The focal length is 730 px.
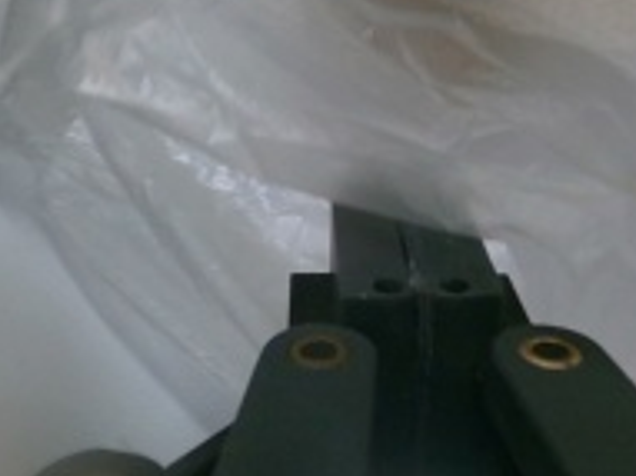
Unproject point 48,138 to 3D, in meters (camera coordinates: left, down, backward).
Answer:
(0.089, -0.033, -0.239)

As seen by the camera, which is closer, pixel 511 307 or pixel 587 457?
pixel 587 457

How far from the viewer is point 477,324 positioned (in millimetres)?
79

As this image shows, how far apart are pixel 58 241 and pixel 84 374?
47mm

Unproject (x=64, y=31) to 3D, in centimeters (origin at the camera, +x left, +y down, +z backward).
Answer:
(9.4, -7.7, -26.5)

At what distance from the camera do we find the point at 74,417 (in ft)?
0.594

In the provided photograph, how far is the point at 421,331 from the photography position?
81 millimetres

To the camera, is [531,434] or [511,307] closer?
[531,434]

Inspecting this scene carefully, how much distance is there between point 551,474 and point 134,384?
0.141 metres

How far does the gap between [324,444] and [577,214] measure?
0.132m

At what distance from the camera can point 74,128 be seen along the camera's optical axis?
0.236 meters

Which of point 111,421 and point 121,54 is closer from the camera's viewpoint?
point 111,421

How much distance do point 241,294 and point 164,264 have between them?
1.08 inches

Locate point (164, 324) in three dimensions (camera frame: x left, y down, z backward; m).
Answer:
(0.040, 0.022, -0.190)

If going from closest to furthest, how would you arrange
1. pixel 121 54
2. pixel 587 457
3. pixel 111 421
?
pixel 587 457 < pixel 111 421 < pixel 121 54

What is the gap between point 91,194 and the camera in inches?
8.68

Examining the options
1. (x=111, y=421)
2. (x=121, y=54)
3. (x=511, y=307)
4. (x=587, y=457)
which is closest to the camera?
(x=587, y=457)

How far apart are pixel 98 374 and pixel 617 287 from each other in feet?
0.418

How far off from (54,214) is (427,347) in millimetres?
169

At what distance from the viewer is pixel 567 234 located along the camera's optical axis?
17.2 centimetres

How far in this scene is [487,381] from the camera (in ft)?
0.232

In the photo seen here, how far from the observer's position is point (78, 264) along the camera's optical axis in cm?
20.8

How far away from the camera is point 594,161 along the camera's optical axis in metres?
0.179
